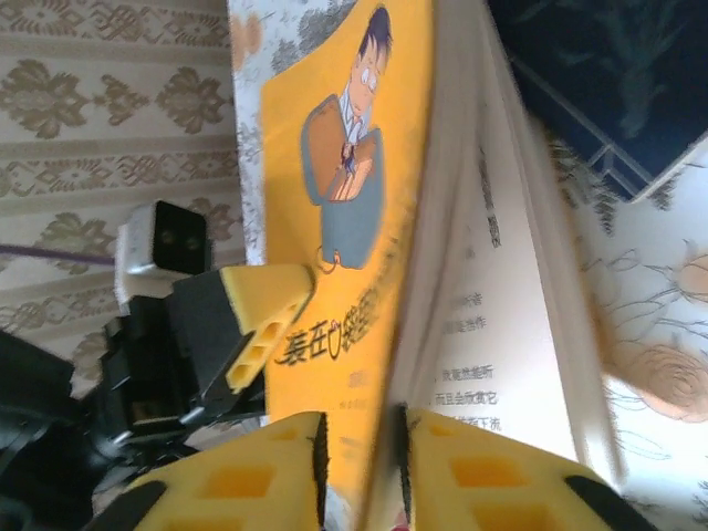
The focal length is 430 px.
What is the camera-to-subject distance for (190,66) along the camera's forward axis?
1.502 feet

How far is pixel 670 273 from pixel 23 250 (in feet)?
1.699

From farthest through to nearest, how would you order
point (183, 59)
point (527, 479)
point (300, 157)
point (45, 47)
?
1. point (183, 59)
2. point (45, 47)
3. point (300, 157)
4. point (527, 479)

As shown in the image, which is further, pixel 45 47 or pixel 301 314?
pixel 45 47

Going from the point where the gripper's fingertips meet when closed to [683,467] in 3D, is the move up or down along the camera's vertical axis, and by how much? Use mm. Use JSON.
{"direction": "down", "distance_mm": 35}

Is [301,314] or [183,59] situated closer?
[301,314]

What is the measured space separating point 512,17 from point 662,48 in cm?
5.6

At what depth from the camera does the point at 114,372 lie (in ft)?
0.637

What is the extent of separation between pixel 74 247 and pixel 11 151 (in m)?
0.104

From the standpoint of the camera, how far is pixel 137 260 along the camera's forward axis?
0.239 meters

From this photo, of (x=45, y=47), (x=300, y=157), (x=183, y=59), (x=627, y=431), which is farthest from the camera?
(x=183, y=59)

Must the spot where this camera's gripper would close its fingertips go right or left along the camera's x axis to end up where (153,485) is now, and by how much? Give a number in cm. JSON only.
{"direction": "left", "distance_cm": 3.1}

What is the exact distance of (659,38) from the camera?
12.9 cm

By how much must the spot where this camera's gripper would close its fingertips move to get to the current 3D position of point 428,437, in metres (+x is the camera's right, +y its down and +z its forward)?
(0.011, -0.005, -0.018)

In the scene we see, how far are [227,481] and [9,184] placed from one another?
466mm

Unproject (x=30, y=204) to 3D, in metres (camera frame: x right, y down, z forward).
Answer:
(-0.317, -0.059, 0.414)

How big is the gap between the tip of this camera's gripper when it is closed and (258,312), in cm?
10.3

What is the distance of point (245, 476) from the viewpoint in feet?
0.222

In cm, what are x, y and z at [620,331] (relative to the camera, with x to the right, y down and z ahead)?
(9.7, 2.5, 15.9)

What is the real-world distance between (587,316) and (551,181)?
0.054 metres

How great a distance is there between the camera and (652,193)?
141mm

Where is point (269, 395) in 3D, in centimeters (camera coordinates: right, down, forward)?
(-4.2, 6.2, 20.5)

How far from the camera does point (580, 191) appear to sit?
160 mm

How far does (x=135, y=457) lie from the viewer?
227 millimetres

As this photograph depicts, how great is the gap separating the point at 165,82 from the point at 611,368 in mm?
473

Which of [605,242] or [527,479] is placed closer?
[527,479]

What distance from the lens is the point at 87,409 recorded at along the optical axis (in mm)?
235
